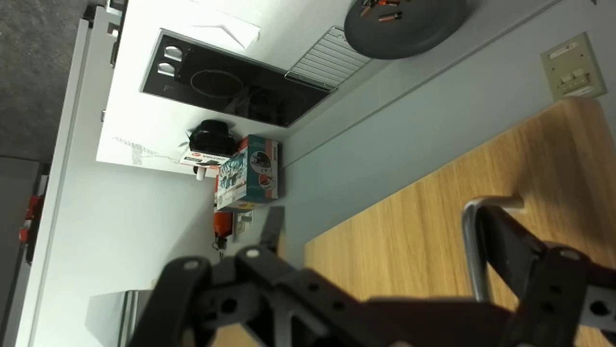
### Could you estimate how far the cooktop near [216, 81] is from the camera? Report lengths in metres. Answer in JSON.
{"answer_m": 1.007}

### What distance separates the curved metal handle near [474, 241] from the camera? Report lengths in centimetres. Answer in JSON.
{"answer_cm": 15.6}

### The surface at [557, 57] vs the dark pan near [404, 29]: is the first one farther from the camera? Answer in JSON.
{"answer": false}

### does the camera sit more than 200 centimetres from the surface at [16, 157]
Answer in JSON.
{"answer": true}

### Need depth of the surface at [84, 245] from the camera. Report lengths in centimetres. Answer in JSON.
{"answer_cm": 149.6}

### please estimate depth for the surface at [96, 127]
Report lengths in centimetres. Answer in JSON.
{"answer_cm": 168.7}

